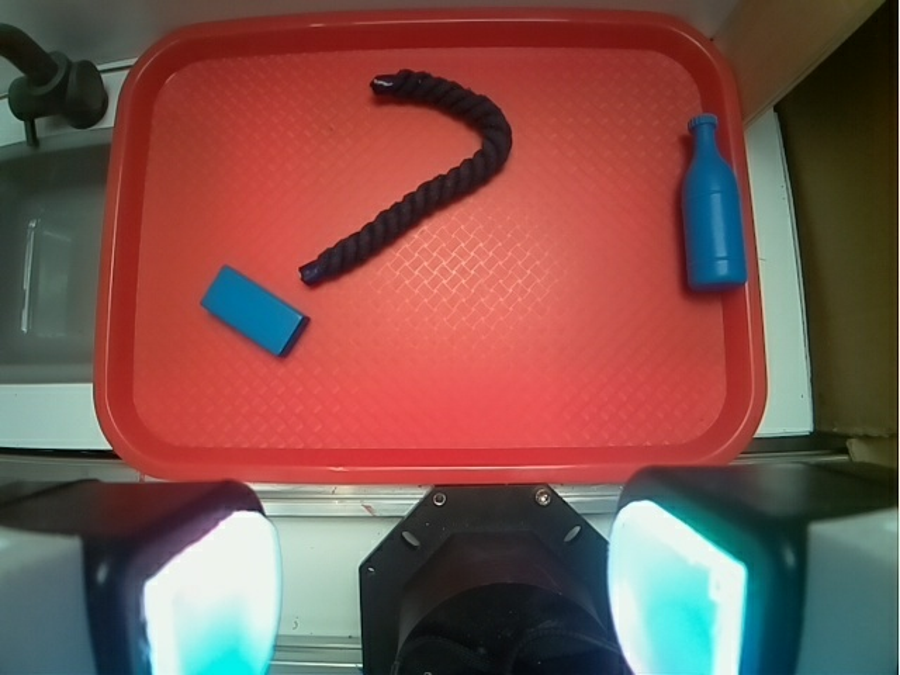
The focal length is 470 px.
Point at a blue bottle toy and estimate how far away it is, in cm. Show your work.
Location: (712, 211)
Opposite edges: (682, 204), (740, 199)
Size in the image = sqrt((740 - 682)^2 + (204 - 199)^2) = 58 px
Real size ≈ 3.5 cm
Distance from the camera = focal length * real size / size in the image = 470 * 3.5 / 58 = 28.4 cm
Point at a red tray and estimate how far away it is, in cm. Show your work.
Location: (422, 422)
Opposite edges: (104, 246), (754, 246)
Size in the image = 754 - 104 = 650 px
Real size ≈ 42.6 cm
Distance from the camera = focal length * real size / size in the image = 470 * 42.6 / 650 = 30.8 cm
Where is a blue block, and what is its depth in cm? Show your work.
Location: (253, 310)
Opposite edges: (212, 284), (294, 339)
Size in the image = sqrt((294 - 212)^2 + (339 - 284)^2) = 99 px
Real size ≈ 6.5 cm
Distance from the camera = focal length * real size / size in the image = 470 * 6.5 / 99 = 30.9 cm
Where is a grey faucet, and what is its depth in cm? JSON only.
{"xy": [42, 85], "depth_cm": 29.0}
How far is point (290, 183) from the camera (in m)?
0.312
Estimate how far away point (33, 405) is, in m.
0.304
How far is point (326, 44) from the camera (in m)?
0.316
